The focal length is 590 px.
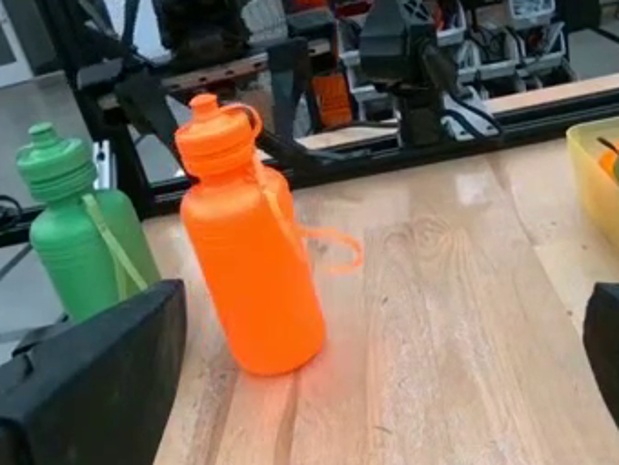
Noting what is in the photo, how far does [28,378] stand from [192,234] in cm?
30.6

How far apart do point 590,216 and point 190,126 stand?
345 mm

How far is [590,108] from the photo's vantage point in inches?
26.05

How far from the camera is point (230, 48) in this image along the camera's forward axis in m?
0.41

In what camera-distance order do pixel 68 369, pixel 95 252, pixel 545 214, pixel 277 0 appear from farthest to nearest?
pixel 277 0 > pixel 545 214 > pixel 95 252 > pixel 68 369

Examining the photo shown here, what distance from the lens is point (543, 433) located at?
1.064 ft

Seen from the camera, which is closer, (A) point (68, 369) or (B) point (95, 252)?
(A) point (68, 369)

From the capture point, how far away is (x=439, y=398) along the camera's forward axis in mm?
366

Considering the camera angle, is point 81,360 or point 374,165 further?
point 374,165

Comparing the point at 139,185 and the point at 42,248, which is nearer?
the point at 42,248

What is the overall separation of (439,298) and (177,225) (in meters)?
0.36

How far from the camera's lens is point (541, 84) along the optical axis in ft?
6.97

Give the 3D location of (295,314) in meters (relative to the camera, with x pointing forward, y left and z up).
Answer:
(0.403, 0.009, -0.055)

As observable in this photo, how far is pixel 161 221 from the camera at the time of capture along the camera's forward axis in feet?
2.34

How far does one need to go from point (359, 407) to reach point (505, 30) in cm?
202.1

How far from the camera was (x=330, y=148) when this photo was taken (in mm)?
742

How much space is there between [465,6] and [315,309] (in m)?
1.97

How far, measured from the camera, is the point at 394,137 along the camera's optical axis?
28.24 inches

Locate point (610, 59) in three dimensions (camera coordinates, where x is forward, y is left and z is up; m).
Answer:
(2.970, -1.568, 0.899)

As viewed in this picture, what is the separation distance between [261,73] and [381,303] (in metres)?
0.20

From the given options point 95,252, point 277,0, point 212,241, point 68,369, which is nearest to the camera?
point 68,369

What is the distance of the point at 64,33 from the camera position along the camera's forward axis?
62.9 centimetres

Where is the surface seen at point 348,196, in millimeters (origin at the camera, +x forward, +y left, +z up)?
(657, -44, 41)
